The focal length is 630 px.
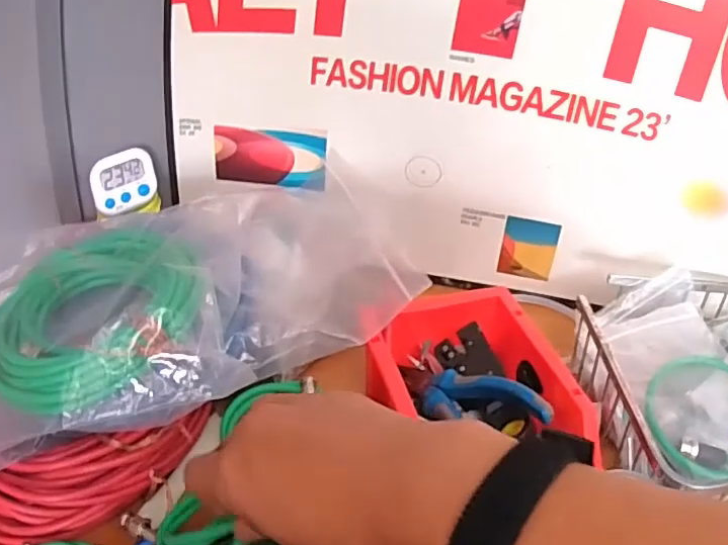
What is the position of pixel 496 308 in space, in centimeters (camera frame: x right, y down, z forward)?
(10.3, 2.8, 47.8)

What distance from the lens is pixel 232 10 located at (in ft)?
1.704

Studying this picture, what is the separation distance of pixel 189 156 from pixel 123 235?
0.165 m

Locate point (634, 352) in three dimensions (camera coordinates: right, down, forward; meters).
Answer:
(0.213, 0.061, 0.458)

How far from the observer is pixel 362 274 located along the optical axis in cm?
55.3

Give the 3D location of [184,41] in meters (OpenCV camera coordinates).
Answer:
(-0.179, -0.217, 0.545)

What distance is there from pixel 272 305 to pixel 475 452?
0.304 m

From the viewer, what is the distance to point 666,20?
16.75 inches

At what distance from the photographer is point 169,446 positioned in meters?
0.405

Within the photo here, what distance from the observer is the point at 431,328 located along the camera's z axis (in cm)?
48.2

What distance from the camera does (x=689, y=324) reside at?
1.606 ft

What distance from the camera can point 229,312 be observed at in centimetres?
41.8

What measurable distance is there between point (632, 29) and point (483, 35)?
0.118m

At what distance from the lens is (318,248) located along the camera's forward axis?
21.96 inches

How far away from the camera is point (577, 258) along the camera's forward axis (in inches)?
22.25
